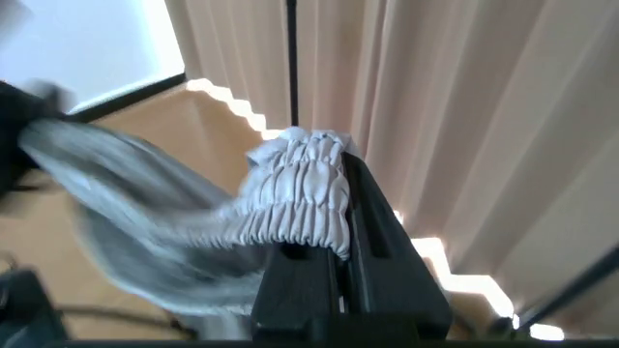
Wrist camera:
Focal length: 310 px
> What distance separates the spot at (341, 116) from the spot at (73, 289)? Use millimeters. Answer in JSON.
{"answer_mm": 1082}
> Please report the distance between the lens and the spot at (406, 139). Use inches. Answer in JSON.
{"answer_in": 34.5}
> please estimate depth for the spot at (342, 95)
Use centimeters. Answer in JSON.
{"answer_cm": 101.1}
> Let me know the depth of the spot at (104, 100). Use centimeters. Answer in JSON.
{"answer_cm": 173.3}
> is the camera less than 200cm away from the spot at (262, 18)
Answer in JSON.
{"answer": true}
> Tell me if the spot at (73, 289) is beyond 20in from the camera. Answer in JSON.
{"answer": true}
